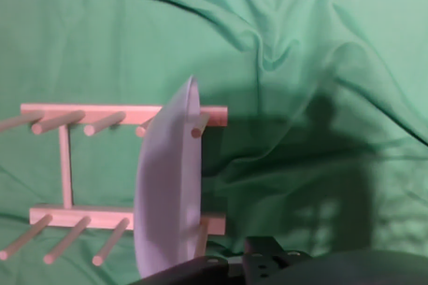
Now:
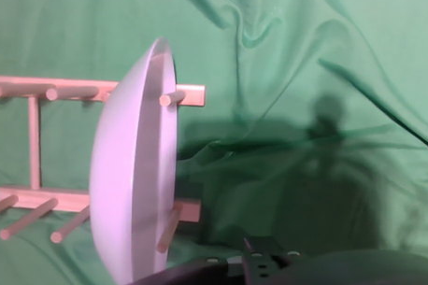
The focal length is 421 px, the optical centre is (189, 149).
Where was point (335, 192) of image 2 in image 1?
[355, 202]
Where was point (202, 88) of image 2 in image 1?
[225, 109]
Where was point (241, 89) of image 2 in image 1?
[262, 108]
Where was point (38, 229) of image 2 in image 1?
[73, 246]
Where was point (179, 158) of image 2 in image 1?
[204, 175]
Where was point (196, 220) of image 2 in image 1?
[222, 233]
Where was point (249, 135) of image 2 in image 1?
[271, 151]
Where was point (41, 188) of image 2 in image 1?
[73, 206]
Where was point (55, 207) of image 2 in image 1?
[88, 225]
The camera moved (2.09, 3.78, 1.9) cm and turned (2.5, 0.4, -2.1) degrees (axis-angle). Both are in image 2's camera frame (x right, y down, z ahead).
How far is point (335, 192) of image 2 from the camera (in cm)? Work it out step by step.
Match in image 1: (355, 202)
Lens distortion: small
Without the rotation = (355, 202) rotated by (-2.5, -0.4, 2.1) degrees = (350, 227)
Disparity in y = 227 - 192 = 35 px
Pixels from centre = 227 - 149 = 78 px
Depth = (focal length · move down - pixels from centre · move ahead) / disparity = (421 · 3.78 - 78 · 1.9) / 35 = (1591.38 - 148.2) / 35 = 1443.18 / 35 = 41.2 cm
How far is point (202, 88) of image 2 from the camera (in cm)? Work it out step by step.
Match in image 1: (225, 109)
Lens distortion: small
Without the rotation = (225, 109) rotated by (-2.5, -0.4, 2.1) degrees = (223, 129)
Disparity in y = 129 - 88 = 41 px
Pixels from centre = 129 - 149 = -20 px
Depth = (focal length · move down - pixels from centre · move ahead) / disparity = (421 · 3.78 - (-20) · 1.9) / 41 = (1591.38 - (-38)) / 41 = 1629.38 / 41 = 39.7 cm
